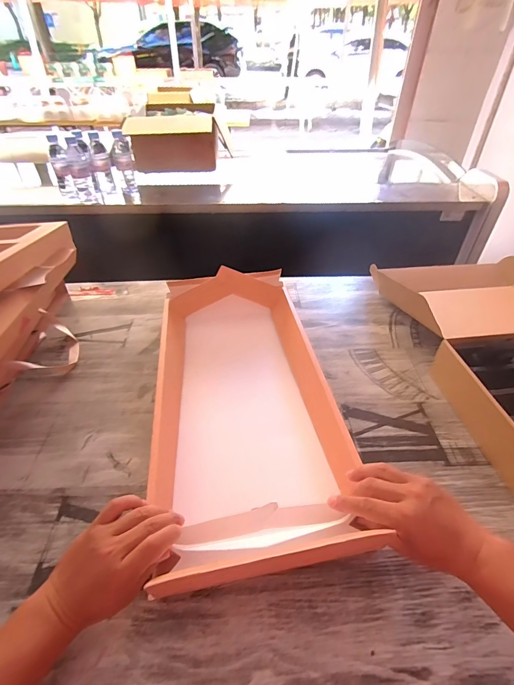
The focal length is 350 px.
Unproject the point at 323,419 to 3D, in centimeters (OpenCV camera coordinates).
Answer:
(10.3, 11.9, 54.1)

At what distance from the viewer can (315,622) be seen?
38.1 cm

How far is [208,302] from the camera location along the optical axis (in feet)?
2.52

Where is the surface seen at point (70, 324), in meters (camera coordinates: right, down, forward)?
(-0.420, -0.040, 0.779)

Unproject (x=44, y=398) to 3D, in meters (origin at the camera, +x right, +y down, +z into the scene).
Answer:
(-0.377, 0.100, 0.616)

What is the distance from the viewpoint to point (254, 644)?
14.50 inches

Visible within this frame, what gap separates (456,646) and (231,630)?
0.24m

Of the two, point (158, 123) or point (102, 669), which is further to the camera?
point (158, 123)

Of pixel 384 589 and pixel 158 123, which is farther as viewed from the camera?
pixel 158 123

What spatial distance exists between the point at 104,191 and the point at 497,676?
55.73 inches

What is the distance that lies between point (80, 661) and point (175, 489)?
0.19m

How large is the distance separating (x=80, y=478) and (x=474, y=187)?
4.770 feet

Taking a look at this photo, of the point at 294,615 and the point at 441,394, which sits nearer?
the point at 294,615

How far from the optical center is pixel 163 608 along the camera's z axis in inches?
15.25

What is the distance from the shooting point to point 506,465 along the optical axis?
1.633 ft

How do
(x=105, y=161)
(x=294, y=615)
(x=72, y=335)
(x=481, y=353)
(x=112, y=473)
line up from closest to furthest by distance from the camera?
(x=294, y=615), (x=112, y=473), (x=481, y=353), (x=72, y=335), (x=105, y=161)

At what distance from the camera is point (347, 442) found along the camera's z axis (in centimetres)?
49.1

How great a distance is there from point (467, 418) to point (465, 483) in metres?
0.11

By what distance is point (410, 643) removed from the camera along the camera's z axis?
1.216 ft

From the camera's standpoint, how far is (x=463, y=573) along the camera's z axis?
348 mm

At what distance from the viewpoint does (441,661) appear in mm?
363

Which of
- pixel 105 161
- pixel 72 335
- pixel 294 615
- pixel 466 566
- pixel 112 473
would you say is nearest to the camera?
pixel 466 566

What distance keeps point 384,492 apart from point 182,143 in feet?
4.40
